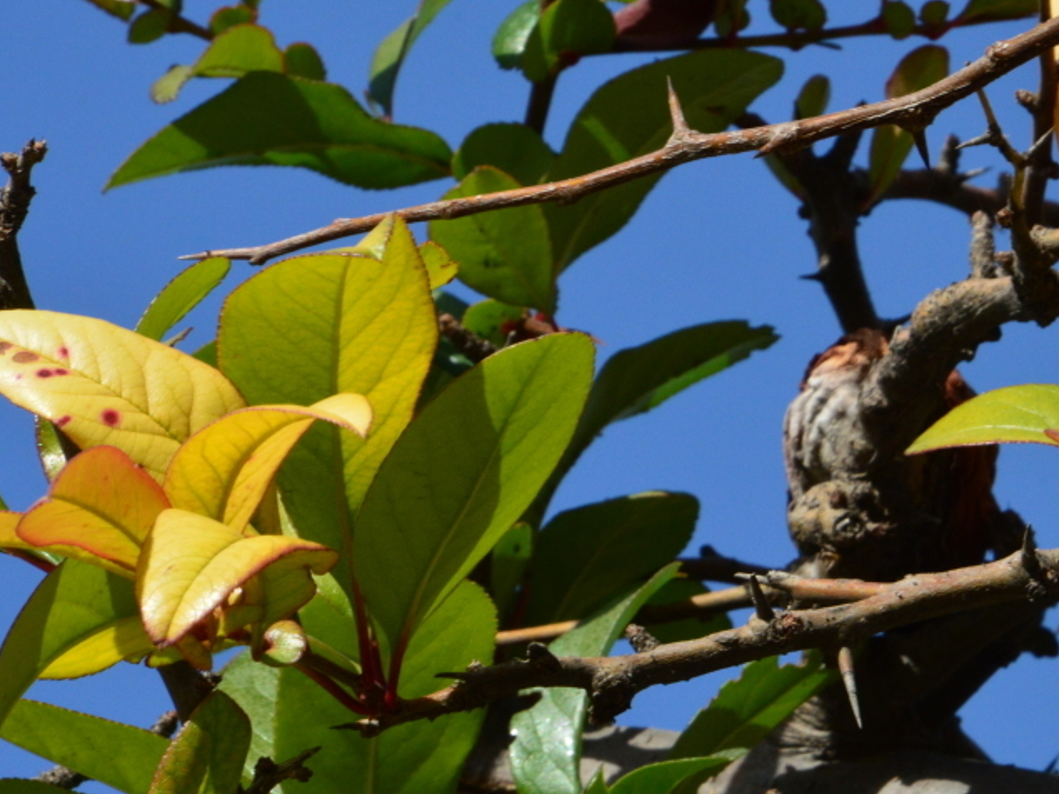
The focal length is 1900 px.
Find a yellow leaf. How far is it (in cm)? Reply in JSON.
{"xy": [94, 379], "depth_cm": 28.0}
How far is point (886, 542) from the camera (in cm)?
44.1
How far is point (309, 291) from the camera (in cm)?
29.3
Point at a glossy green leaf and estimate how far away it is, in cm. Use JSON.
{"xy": [332, 357], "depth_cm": 29.7}
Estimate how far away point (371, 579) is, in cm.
30.9
